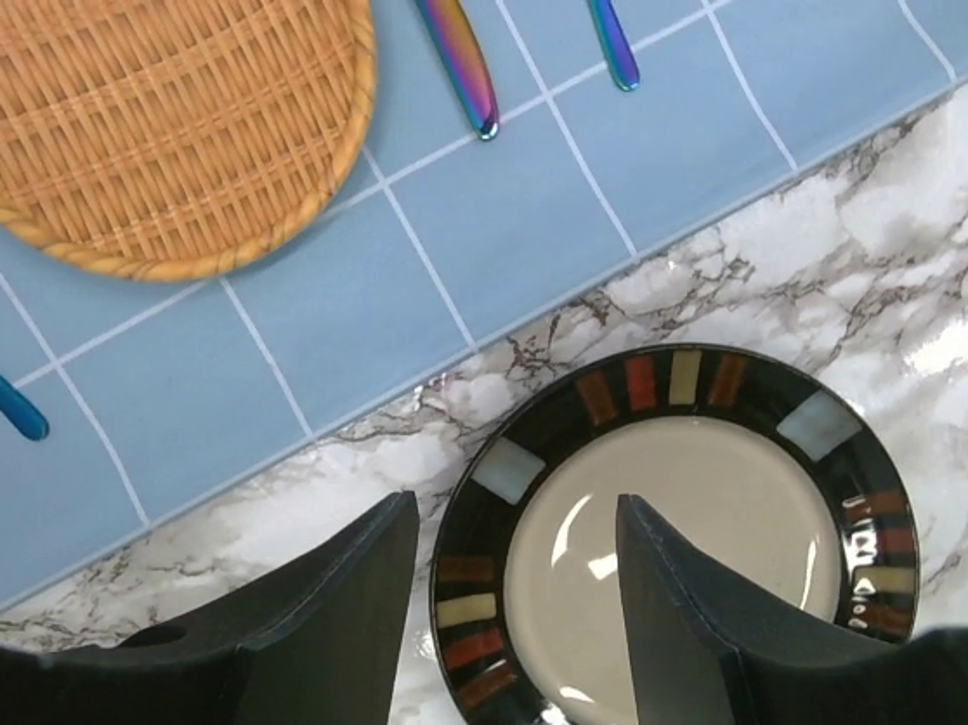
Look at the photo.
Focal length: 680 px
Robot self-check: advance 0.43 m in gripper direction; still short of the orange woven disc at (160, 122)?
no
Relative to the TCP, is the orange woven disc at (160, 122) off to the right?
no
